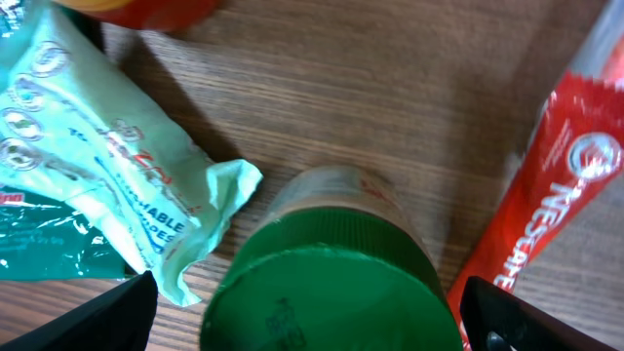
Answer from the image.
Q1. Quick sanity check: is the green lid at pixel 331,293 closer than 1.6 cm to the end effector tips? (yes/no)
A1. no

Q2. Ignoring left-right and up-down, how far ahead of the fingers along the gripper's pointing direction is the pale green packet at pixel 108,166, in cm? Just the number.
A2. 3.9

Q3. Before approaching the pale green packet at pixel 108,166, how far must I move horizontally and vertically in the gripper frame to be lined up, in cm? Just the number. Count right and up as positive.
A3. -7.7, 2.4

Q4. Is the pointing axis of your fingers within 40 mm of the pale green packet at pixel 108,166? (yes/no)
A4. no

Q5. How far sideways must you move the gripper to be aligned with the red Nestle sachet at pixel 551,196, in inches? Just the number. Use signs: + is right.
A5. 3.3

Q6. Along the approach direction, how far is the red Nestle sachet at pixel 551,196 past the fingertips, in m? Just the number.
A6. 0.025

